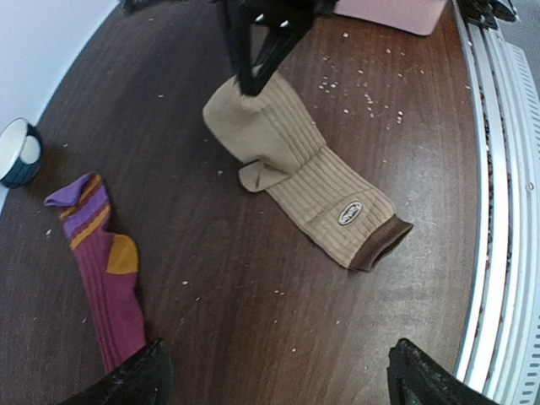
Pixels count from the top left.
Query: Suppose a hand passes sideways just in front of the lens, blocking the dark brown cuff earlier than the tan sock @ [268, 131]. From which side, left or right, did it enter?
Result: Right.
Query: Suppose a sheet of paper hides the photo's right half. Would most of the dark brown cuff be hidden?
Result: Yes.
